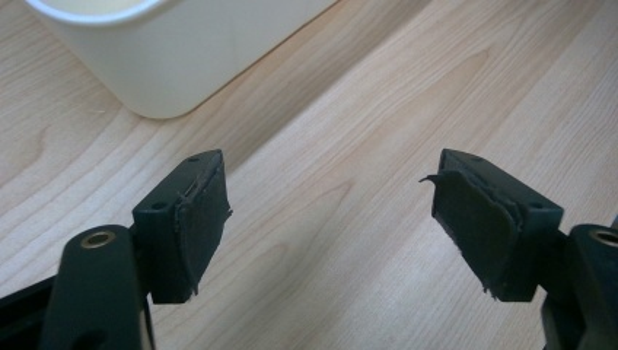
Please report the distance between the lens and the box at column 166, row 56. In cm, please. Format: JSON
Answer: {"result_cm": 12.8}
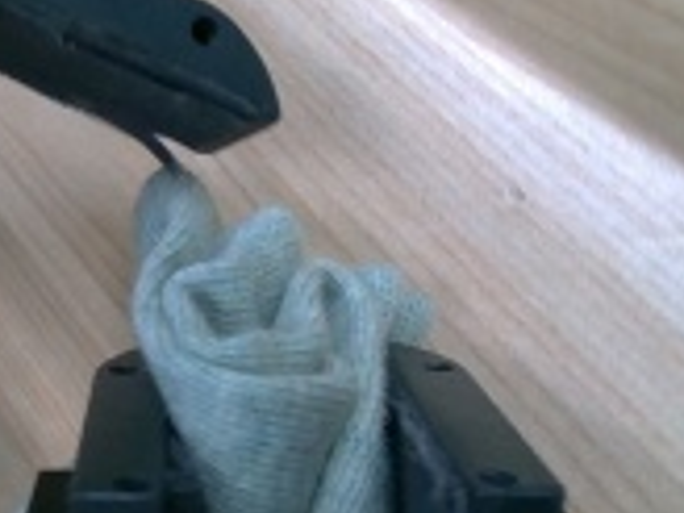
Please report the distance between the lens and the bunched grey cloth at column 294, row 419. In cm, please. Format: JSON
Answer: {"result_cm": 8.1}
